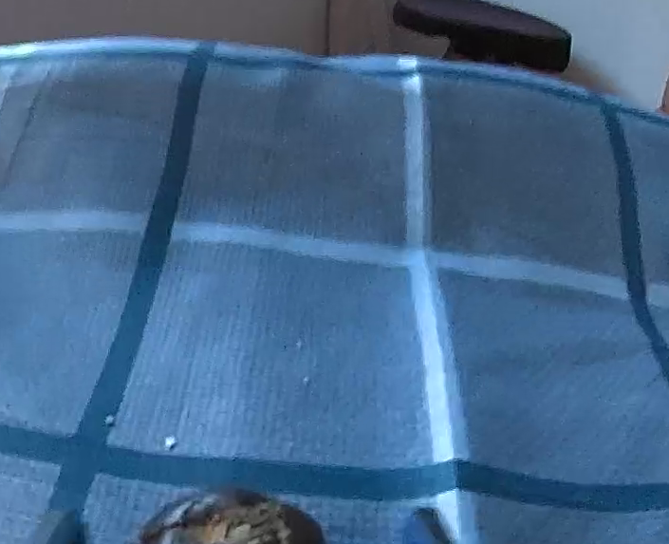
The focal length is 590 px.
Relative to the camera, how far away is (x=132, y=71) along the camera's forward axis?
263 mm

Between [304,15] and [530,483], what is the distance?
7.320 ft

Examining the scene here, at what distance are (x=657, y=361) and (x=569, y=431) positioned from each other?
0.07m

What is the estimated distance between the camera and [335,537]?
0.13 meters

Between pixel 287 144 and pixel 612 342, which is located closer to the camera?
pixel 612 342

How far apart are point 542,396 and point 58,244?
19.0cm

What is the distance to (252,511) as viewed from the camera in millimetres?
115

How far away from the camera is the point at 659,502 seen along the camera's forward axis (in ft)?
0.50

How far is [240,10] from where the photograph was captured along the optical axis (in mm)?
1802

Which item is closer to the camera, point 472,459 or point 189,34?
point 472,459

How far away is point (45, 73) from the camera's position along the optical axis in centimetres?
26.1

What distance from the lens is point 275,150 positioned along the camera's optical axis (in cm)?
25.1

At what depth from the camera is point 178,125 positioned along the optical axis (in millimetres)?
253

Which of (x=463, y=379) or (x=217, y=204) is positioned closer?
(x=463, y=379)

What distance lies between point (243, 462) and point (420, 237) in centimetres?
12.6

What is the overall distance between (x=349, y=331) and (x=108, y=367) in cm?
8.1

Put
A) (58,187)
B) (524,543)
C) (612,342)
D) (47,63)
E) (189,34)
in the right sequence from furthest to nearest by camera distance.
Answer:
(189,34) > (47,63) > (58,187) > (612,342) > (524,543)

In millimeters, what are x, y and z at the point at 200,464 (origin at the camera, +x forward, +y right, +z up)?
(150, -36, -53)

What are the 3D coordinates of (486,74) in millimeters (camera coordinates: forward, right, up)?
(270, 77, 99)

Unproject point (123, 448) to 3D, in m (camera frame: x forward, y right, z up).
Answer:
(0.152, -0.060, -0.050)

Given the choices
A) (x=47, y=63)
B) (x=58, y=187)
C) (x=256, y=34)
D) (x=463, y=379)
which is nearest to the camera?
(x=463, y=379)

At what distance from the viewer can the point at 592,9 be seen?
1956mm

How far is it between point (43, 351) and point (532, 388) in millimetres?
165
